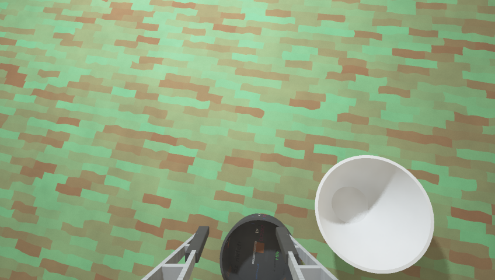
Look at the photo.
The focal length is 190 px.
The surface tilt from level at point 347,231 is 59°.
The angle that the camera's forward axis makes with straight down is 13°.
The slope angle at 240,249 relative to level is 0°.
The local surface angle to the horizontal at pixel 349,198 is 0°.
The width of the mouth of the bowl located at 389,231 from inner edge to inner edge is 92 millimeters.
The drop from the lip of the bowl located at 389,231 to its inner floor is 46 millimeters.
